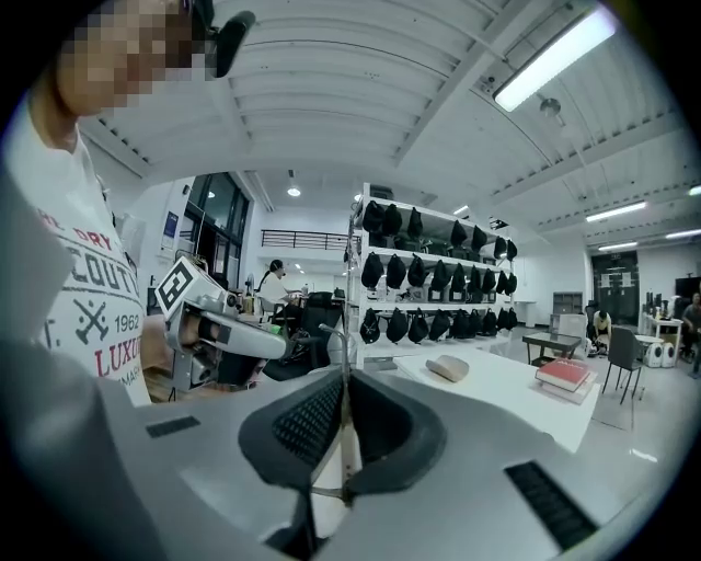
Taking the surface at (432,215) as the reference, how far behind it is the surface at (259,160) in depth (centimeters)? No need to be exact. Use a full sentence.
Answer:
From the camera, the surface at (259,160) is more distant than the surface at (432,215) by 23cm.
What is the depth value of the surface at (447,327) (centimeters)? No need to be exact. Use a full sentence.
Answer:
From the look of it, the surface at (447,327) is 120cm from the camera.
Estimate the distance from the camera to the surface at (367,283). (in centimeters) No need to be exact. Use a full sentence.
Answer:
The surface at (367,283) sits 115cm from the camera.
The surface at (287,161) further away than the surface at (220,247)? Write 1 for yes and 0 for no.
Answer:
0
